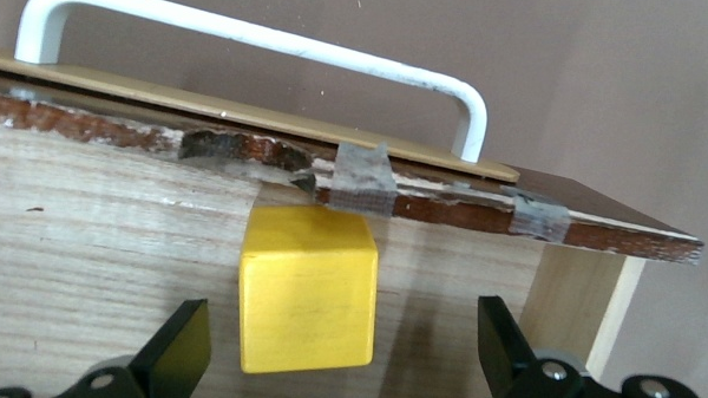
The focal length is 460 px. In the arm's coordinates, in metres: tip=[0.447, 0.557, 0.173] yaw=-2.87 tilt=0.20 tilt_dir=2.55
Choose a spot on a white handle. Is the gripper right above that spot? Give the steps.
White handle: at (47, 8)
Spot straight below the gripper: (344, 306)
Gap right in the image ≈ -0.090 m
Gap up in the image ≈ 0.105 m
Image right, in the arm's axes = (cos(yaw), sin(yaw)) = (cos(-2.87), sin(-2.87)) = (-0.963, -0.268)
Image up, in the arm's axes = (-sin(yaw), cos(yaw)) = (0.268, -0.963)
Move = gap right · image right + gap up · image up = -0.090 · (-0.963, -0.268) + 0.105 · (0.268, -0.963) = (0.115, -0.077) m
Target = tip + move = (0.447, 0.557) + (0.115, -0.077) = (0.562, 0.480) m
Length of the move = √(0.115² + (-0.077)²) = 0.138 m
Lined up (within 0.02 m)? 0.138 ≥ 0.02, so no
